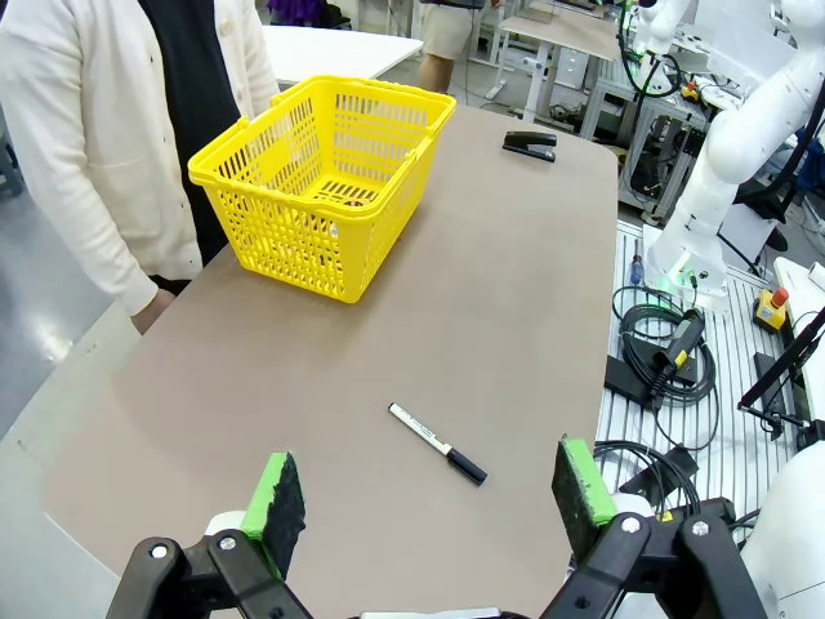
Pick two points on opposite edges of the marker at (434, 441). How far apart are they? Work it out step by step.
Real size ≈ 13.7 cm
Edge pixels: (389, 406), (483, 480)
Apparent size = √((483 − 389)² + (480 − 406)²) = 120 px
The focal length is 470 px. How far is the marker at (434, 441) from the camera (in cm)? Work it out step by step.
Depth = focal length × real size ÷ apparent size = 470 × 13.7 ÷ 120 = 53.7 cm
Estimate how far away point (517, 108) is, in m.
3.202
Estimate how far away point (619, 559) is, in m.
0.079
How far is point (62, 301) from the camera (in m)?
1.726
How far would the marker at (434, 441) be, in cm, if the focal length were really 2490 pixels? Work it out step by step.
Depth = focal length × real size ÷ apparent size = 2490 × 13.7 ÷ 120 = 284.3 cm
